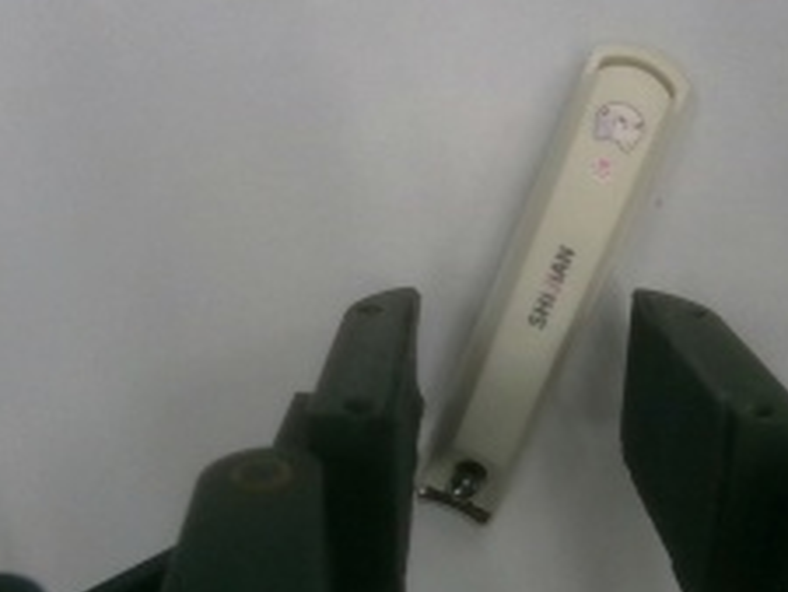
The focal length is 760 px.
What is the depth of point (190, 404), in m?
0.117
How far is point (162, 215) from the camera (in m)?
0.117
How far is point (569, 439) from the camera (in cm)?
11.6
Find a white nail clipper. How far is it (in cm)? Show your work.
Location: (597, 169)
Endpoints: (452, 506), (648, 53)
Size in the image = sqrt((648 - 452)**2 + (506 - 53)**2) = 494 px
Physical size ~ 7.2 cm
Depth = focal length * physical size / size in the image = 760 * 7.2 / 494 = 11.1 cm
